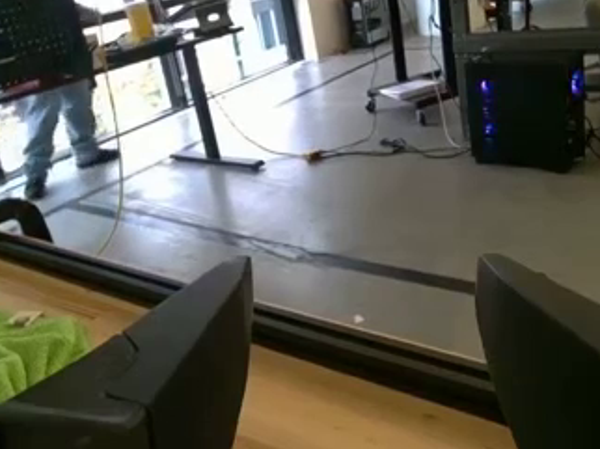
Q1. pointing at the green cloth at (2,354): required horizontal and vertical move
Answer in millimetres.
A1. left 212 mm, then down 189 mm

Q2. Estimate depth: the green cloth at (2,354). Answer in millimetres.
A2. ~390 mm

